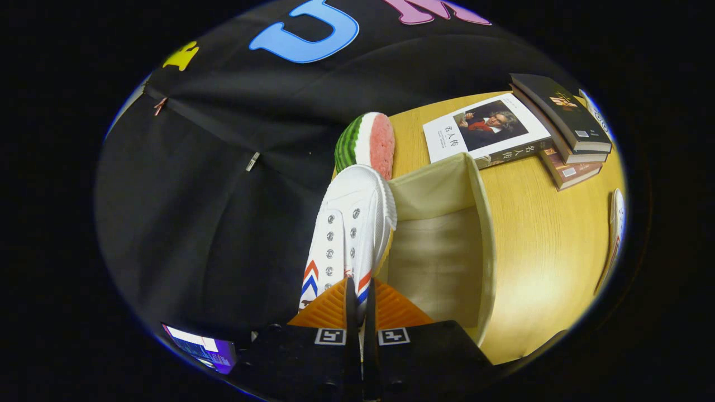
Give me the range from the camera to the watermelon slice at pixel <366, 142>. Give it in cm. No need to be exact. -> 42
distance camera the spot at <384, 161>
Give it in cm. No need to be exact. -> 43
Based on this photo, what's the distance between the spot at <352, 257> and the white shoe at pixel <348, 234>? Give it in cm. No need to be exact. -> 2
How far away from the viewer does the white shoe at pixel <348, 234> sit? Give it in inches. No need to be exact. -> 6
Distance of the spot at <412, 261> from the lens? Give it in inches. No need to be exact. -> 14
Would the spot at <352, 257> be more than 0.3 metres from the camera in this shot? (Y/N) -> N.
